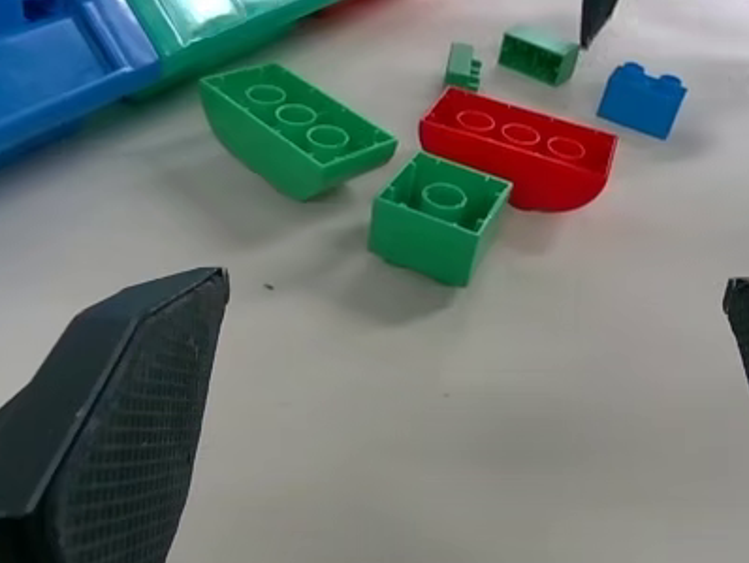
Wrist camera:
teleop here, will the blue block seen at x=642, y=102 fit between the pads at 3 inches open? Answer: yes
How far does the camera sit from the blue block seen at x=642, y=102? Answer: About 29.4 centimetres.
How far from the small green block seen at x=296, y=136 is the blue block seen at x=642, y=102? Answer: Just about 14.5 centimetres.
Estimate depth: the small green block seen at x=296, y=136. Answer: Estimated at 22.5 centimetres.
